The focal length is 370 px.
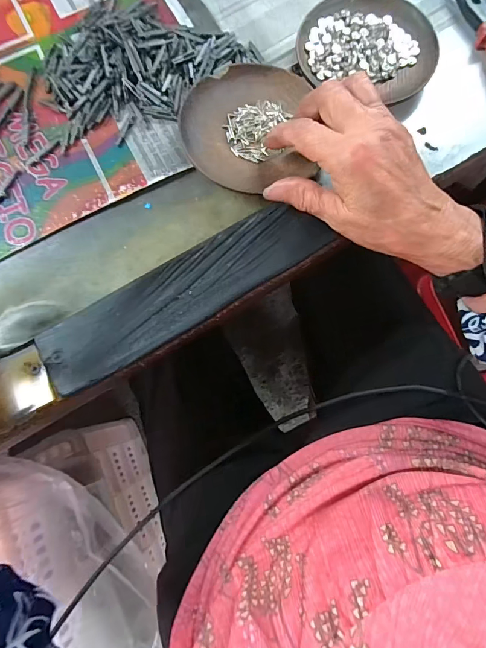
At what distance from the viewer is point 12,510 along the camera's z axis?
407 mm

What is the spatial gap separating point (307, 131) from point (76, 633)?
1.827ft

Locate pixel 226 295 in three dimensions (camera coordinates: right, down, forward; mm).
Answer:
(-11, -21, 263)

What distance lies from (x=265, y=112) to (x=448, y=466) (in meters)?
0.301

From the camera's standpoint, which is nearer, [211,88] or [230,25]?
[211,88]

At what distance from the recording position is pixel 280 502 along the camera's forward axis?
0.318 meters

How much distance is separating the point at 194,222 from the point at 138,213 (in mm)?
44

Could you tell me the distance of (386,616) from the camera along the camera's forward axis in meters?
0.183

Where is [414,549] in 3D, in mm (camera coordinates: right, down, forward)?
(90, 116, 199)

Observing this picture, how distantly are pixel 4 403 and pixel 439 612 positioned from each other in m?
0.278

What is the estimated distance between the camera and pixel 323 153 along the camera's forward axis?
212 mm

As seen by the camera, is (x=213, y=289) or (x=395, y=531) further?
(x=213, y=289)

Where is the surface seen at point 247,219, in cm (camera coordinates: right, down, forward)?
(0.4, -7.7, 26.6)

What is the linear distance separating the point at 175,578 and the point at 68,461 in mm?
370

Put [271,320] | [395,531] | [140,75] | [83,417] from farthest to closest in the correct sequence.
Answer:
[271,320]
[83,417]
[140,75]
[395,531]

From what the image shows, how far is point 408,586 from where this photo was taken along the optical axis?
18.5cm

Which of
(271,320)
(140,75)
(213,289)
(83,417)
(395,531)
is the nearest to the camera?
(395,531)

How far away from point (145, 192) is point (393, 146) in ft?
0.603

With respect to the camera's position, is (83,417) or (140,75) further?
(83,417)

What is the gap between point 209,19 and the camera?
0.315 m

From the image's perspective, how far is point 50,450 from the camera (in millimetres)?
651

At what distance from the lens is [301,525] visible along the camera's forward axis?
292mm

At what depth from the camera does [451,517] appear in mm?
207
